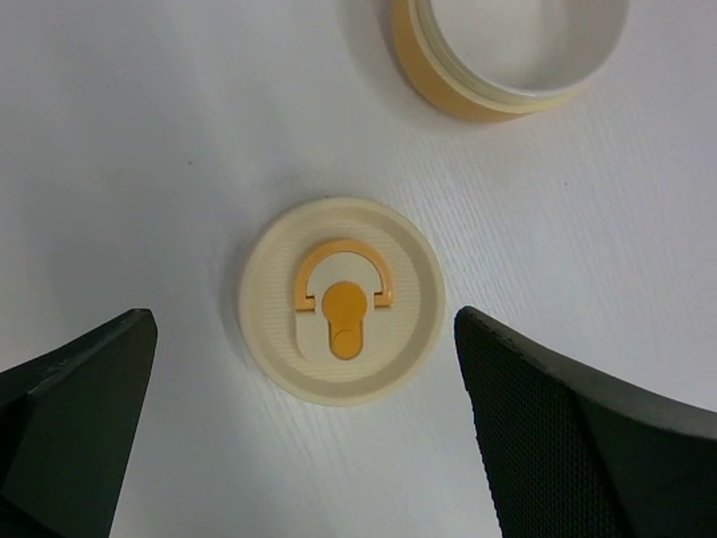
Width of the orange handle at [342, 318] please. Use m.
0.020
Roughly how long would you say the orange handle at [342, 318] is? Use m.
0.042
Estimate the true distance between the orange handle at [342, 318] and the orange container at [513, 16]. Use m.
0.205
